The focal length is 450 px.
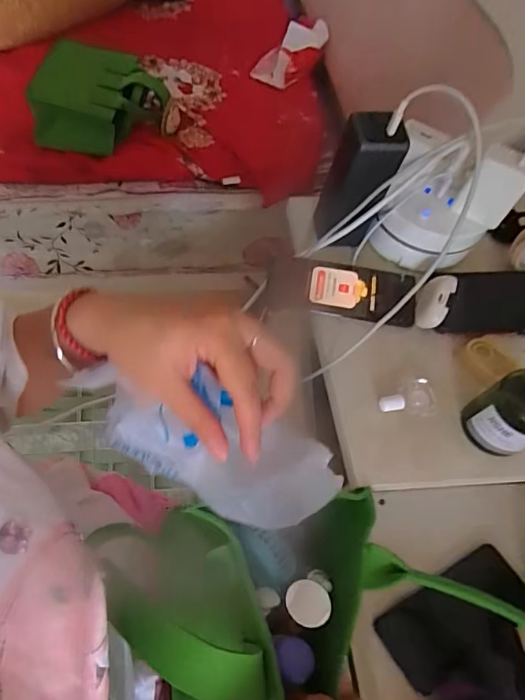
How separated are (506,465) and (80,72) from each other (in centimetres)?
100.7

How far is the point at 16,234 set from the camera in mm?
951

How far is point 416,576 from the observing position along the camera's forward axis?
39.0 centimetres

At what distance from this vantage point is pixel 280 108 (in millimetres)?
1104

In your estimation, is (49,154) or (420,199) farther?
(49,154)

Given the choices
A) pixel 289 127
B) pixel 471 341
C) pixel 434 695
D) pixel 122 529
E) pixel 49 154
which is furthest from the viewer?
pixel 289 127

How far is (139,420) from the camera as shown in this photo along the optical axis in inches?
10.81

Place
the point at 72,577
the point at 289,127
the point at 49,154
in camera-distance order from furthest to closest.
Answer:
the point at 289,127
the point at 49,154
the point at 72,577

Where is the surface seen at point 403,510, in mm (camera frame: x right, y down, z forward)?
(151, 187, 532)

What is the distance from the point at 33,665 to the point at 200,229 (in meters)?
0.939

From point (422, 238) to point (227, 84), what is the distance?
32.53 inches

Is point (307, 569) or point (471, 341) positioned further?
point (471, 341)

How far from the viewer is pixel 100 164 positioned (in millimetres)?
929

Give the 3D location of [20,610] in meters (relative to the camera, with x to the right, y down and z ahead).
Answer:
(-0.116, 0.125, 0.186)

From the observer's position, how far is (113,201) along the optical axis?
0.924 meters

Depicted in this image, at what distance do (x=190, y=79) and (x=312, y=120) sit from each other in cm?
32.0

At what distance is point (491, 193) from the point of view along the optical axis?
0.515 meters

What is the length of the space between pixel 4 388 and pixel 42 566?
16.8 cm

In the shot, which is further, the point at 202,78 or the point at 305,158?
the point at 202,78

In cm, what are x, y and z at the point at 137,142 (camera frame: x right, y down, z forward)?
(-26.8, -41.5, 94.7)

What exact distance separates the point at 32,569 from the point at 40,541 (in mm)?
14

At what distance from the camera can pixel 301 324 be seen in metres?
0.509

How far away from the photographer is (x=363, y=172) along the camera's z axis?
0.487m
